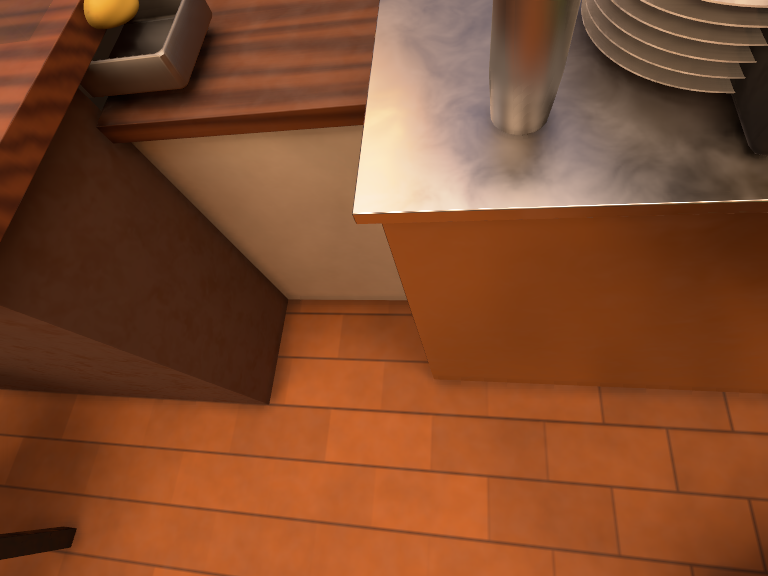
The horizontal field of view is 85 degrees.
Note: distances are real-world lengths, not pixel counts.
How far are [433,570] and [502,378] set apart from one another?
0.510m

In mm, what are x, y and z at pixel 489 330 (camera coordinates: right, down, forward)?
(198, 80, 795)

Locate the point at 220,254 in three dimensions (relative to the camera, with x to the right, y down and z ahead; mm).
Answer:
(-403, -83, 1041)

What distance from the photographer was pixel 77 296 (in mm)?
659

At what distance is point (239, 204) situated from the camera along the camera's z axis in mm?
923

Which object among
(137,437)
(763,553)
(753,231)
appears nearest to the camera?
(753,231)

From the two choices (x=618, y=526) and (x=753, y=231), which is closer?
(x=753, y=231)

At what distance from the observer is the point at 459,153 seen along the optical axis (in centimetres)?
43.8

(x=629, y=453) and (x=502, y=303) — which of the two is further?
(x=629, y=453)

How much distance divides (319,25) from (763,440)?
1362mm

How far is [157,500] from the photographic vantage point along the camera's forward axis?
4.078ft

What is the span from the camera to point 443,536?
1.079 m

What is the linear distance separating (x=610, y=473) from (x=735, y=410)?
35.9 cm

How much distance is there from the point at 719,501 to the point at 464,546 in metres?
0.617

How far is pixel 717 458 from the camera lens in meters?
1.043

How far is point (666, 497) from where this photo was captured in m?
1.029

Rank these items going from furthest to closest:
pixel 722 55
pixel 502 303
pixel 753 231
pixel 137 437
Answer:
pixel 137 437, pixel 502 303, pixel 753 231, pixel 722 55

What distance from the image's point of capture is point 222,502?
3.964 feet

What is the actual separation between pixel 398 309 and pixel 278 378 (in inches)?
17.18

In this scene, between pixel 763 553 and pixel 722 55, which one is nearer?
pixel 722 55

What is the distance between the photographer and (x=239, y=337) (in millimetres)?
1128

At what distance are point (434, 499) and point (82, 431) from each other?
114.8 cm

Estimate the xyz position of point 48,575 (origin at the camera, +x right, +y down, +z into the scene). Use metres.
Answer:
(-0.962, 0.824, 1.212)
